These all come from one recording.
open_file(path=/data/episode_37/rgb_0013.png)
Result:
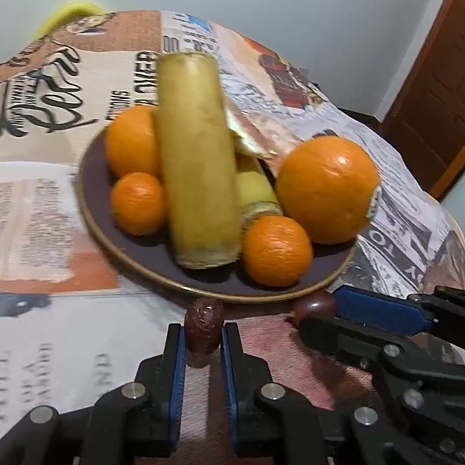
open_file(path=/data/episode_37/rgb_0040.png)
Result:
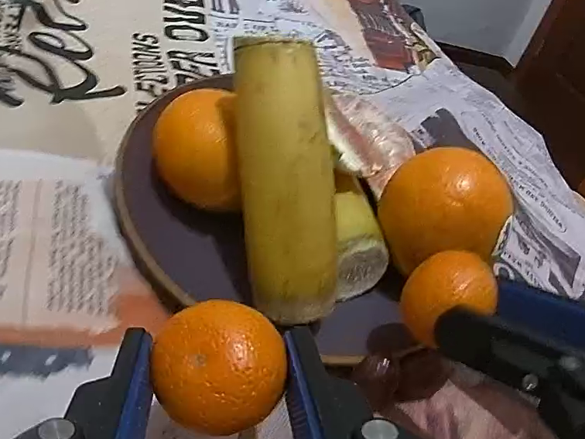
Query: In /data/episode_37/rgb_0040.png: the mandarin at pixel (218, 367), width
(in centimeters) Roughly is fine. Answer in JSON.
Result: {"answer_cm": 3}
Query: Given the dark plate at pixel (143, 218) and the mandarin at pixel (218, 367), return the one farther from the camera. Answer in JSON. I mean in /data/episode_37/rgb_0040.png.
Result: {"answer": "dark plate"}
